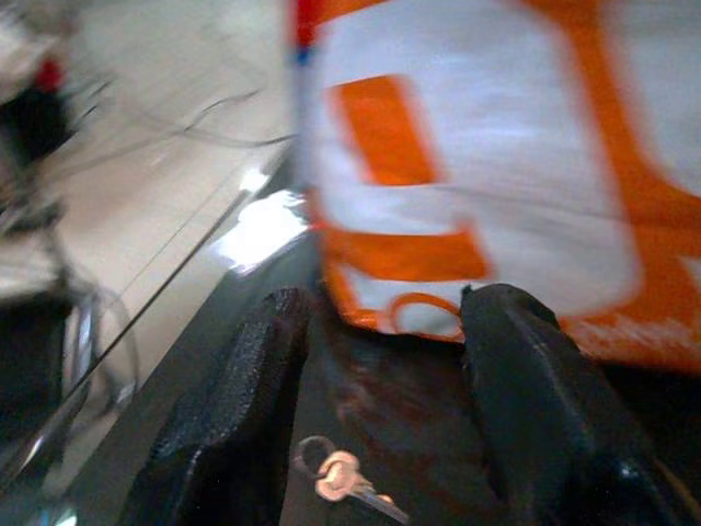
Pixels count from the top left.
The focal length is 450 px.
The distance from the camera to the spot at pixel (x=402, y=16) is 7.7 inches.
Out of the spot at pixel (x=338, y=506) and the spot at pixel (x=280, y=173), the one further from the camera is the spot at pixel (x=280, y=173).
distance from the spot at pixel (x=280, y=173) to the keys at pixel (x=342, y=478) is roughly 12.1 inches
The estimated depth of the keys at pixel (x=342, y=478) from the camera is 9.8 inches.
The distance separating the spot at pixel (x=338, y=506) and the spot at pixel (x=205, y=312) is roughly 6.8 inches.
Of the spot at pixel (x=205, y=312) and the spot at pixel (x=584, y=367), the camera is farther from the spot at pixel (x=205, y=312).
